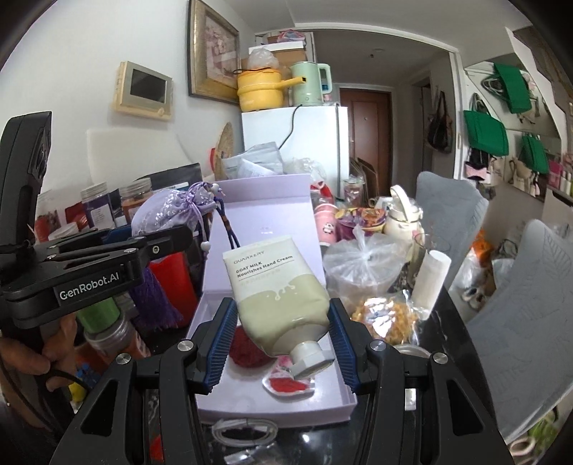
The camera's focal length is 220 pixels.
Operator: With pixel columns counted from the left edge, is the centre column minus the cream kettle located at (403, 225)'s column negative or positive?
Robot: negative
Operator: The cream kettle would linger in the frame longest under a pan in which direction, left or right?
Robot: right
